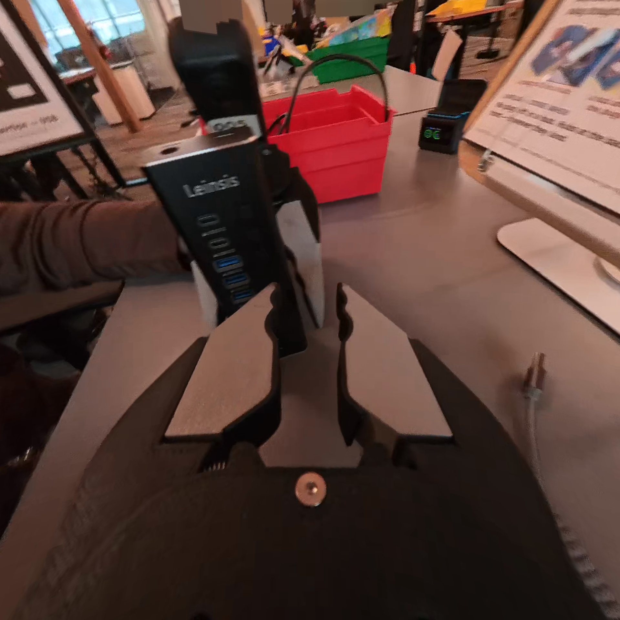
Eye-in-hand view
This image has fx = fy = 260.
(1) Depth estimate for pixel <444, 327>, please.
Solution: I'd estimate 22.9 cm.
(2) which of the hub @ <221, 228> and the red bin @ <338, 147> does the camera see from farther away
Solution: I think the red bin.
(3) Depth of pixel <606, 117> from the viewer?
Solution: Approximately 16.8 cm.
